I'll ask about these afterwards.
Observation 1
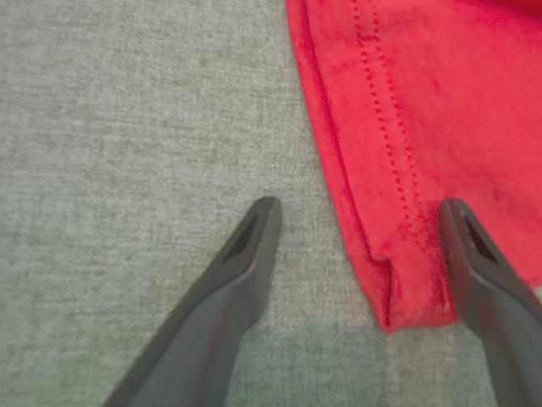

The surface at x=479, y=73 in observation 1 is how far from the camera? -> 10.2 cm
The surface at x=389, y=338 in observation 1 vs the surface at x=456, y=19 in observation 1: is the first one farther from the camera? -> no
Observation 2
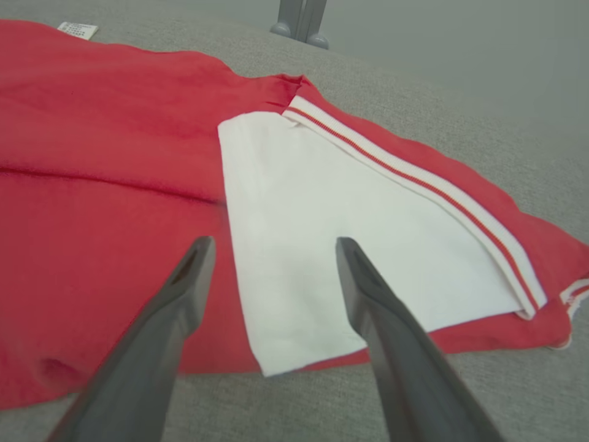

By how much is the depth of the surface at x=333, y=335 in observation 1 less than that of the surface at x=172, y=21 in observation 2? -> 16.3 cm
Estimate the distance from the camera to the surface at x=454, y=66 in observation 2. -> 52.7 cm
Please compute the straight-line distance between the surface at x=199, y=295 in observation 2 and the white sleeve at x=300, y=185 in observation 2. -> 8.5 cm
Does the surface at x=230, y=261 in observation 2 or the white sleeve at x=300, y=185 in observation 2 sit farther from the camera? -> the white sleeve at x=300, y=185 in observation 2
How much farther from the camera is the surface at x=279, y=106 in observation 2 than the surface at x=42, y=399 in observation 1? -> 9.9 cm
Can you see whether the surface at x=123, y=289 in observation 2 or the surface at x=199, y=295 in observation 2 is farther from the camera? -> the surface at x=123, y=289 in observation 2
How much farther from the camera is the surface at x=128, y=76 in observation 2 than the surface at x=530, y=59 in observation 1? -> 6.4 cm
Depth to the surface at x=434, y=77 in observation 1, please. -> 10.1 cm
